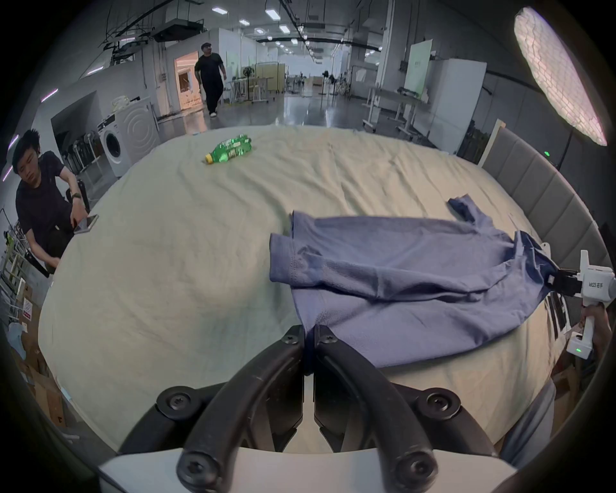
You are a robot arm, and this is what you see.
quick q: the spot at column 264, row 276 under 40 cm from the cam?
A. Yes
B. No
A
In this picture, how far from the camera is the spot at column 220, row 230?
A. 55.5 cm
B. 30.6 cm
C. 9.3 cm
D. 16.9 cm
B
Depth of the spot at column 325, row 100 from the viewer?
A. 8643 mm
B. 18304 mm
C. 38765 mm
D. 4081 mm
D
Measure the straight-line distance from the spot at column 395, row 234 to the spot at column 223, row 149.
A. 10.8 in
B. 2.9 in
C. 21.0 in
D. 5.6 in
C
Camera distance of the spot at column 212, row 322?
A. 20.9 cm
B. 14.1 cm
A
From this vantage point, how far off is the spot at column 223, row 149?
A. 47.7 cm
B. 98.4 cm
A
